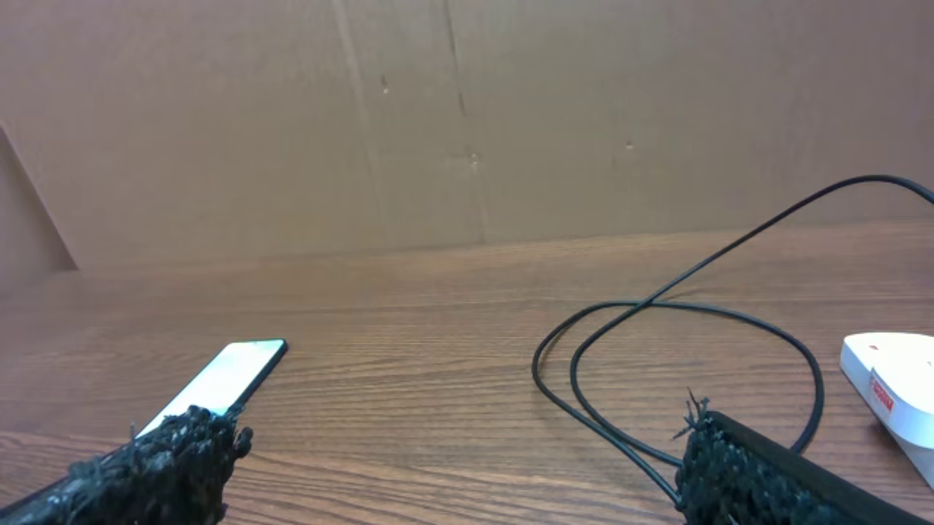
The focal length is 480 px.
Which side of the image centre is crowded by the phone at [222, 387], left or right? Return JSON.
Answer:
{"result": "left"}
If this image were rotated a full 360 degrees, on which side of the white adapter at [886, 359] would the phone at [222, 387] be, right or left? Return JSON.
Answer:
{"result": "left"}
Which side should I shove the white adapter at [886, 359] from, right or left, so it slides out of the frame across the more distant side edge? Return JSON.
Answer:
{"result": "right"}
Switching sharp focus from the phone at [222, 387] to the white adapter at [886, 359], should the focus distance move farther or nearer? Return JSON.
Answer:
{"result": "nearer"}
